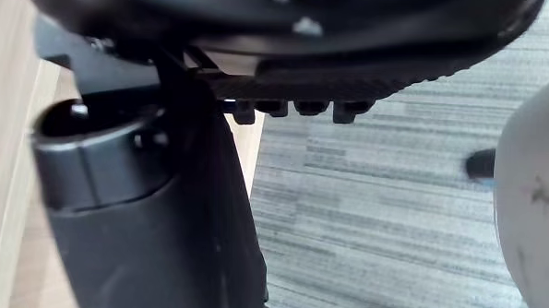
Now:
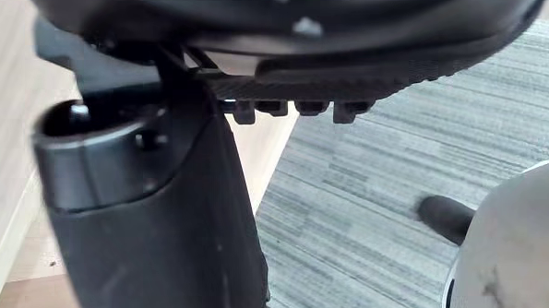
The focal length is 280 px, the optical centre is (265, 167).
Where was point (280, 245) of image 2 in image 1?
[279, 236]
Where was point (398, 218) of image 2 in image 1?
[381, 181]
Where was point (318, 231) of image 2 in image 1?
[311, 213]
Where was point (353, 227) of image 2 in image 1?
[343, 201]
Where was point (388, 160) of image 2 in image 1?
[360, 130]
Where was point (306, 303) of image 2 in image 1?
[316, 284]
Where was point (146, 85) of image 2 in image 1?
on the gripper
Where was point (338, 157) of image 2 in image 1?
[312, 138]
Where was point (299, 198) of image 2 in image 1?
[285, 187]
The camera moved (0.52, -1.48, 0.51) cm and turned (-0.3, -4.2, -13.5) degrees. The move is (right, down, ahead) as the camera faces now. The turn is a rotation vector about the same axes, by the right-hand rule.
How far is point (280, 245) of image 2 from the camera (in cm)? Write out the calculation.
Match in image 1: (279, 236)
Lens distortion: small
With the camera's turn undone = (279, 236) rotated by (0.3, 4.2, 13.5) degrees = (283, 239)
Disparity in y = 239 - 245 = -6 px, too small to triangulate
Depth by eye ≈ 65.2 cm
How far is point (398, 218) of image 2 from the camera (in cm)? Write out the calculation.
Match in image 1: (381, 181)
Lens distortion: small
With the camera's turn undone = (381, 181) rotated by (0.3, 4.2, 13.5) degrees = (399, 210)
Disparity in y = 210 - 218 = -8 px, too small to triangulate
Depth by eye ≈ 57.0 cm
